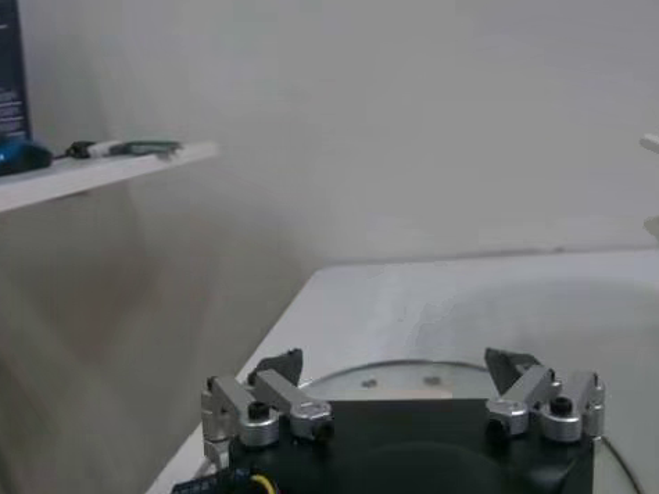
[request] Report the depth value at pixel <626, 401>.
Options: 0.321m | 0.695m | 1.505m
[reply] 0.321m
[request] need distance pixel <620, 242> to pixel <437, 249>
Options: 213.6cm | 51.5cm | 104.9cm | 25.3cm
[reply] 25.3cm
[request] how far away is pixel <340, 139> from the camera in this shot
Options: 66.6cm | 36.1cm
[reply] 66.6cm
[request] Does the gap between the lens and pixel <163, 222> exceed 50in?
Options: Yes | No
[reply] No
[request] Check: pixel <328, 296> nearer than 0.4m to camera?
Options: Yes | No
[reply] No
